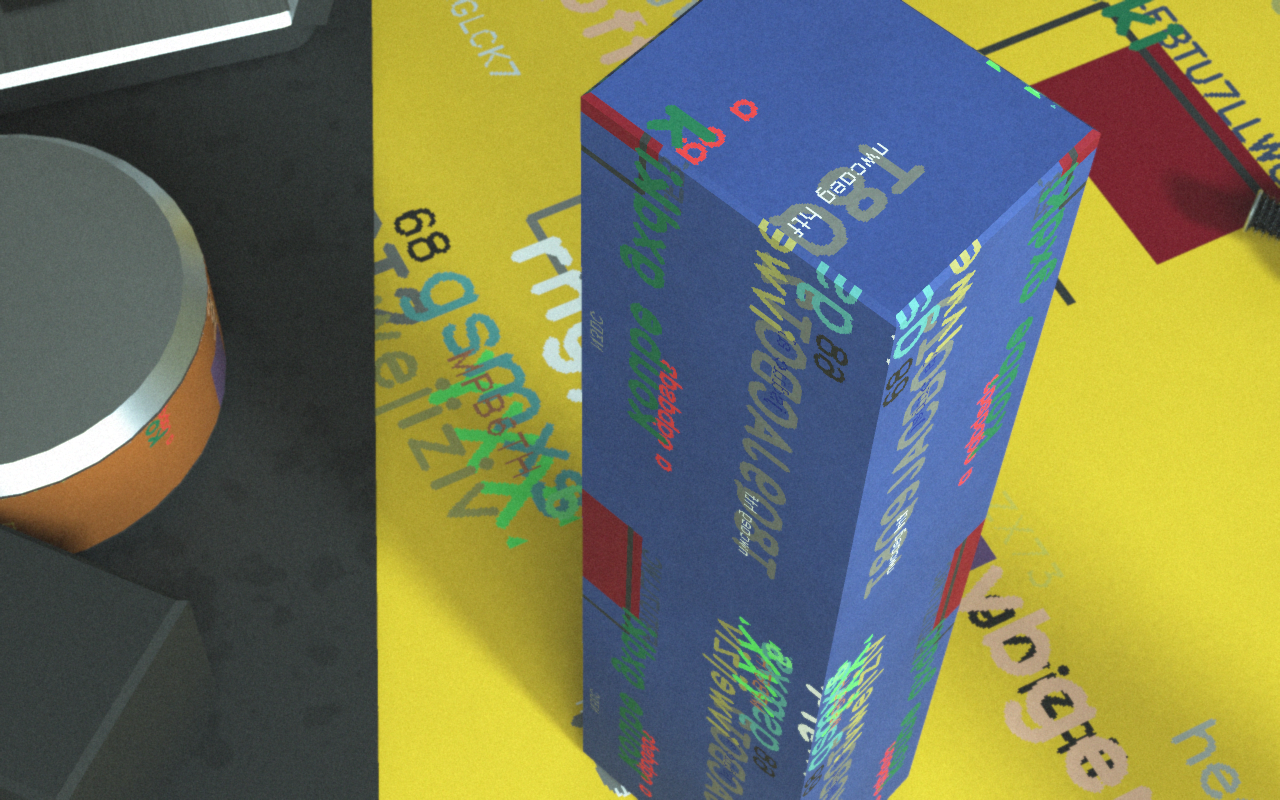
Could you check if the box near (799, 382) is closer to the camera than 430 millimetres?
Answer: Yes.
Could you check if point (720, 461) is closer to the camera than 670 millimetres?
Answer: Yes.
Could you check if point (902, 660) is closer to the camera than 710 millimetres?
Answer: Yes.
